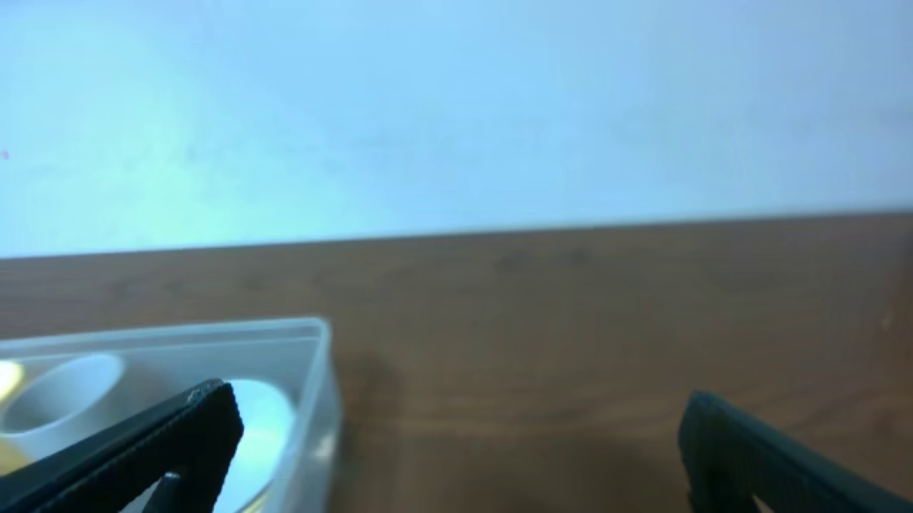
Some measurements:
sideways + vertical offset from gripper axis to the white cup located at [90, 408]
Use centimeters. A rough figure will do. Left 24 centimeters, down 15 centimeters.
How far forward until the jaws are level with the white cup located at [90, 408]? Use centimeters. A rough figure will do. About 16 centimeters.
